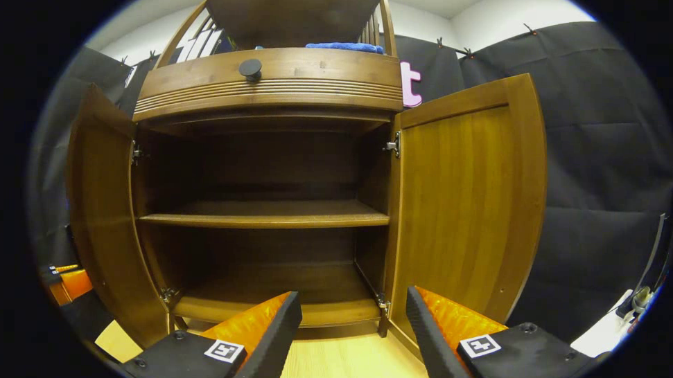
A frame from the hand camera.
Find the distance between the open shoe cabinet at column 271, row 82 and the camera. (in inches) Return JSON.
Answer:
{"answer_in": 14.1}
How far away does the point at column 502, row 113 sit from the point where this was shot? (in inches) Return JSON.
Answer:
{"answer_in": 7.0}
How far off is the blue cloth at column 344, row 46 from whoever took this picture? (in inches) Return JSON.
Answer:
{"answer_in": 16.2}
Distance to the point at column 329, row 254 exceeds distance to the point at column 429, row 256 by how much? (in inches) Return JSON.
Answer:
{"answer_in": 19.9}
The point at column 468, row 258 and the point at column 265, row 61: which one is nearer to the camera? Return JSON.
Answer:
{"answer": "point at column 468, row 258"}
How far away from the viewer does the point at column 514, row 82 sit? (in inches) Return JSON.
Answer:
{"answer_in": 5.9}
